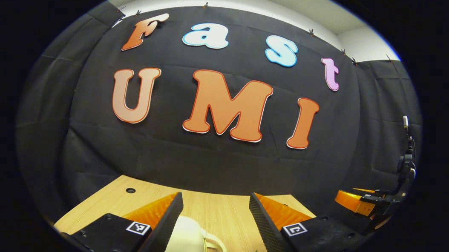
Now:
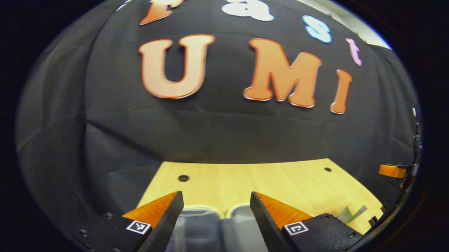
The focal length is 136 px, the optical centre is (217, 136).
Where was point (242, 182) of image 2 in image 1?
hidden
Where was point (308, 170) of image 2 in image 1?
hidden
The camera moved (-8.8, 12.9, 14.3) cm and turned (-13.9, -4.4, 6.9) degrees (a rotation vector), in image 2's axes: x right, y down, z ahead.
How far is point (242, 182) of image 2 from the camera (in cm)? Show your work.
In image 1: hidden, so can't triangulate
Estimated depth: about 57.0 cm
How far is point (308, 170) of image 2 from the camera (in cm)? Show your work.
In image 1: hidden, so can't triangulate
Estimated depth: about 63.1 cm
